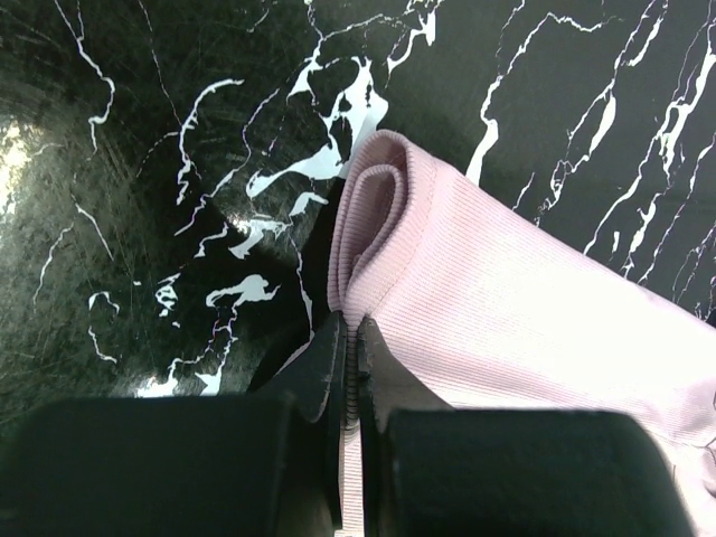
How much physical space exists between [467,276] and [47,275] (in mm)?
139

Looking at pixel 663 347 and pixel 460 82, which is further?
pixel 663 347

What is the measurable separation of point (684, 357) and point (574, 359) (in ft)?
0.359

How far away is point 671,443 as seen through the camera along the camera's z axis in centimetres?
31.7

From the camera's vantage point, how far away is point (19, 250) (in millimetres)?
113

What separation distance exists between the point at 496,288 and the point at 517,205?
3.8cm

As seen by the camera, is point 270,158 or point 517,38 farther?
point 517,38

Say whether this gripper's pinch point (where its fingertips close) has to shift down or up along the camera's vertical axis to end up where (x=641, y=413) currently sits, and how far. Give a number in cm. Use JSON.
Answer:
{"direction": "down", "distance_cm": 7.3}

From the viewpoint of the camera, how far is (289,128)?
136mm

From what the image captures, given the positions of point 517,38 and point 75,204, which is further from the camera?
point 517,38

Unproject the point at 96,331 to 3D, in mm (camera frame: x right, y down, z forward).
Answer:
(-77, 17, 126)

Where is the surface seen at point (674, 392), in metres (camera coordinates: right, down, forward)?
(0.213, 0.081, 0.292)

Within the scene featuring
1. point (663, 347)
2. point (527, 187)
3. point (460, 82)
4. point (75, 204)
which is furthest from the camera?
point (663, 347)

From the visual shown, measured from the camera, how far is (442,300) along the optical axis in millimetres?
171

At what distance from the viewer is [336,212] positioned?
0.495 feet

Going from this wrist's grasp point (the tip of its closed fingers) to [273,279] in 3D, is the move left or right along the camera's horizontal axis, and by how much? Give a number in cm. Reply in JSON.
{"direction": "left", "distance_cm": 2.7}

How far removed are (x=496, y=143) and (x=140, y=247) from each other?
0.136 m

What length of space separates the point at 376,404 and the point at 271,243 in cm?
8.2

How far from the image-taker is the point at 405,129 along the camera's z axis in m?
0.155

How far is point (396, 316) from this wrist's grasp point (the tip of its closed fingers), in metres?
0.019

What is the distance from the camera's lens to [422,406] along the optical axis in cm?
7.6

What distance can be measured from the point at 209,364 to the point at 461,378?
10.5 centimetres

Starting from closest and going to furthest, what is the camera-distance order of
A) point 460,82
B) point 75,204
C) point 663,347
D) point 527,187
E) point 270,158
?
point 75,204 → point 270,158 → point 460,82 → point 527,187 → point 663,347

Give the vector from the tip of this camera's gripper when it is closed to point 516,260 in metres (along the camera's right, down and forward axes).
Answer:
(0.068, -0.025, 0.034)

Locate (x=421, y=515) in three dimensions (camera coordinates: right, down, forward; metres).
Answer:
(0.004, 0.016, 0.028)

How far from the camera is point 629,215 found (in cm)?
22.9

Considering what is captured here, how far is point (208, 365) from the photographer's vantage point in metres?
0.145
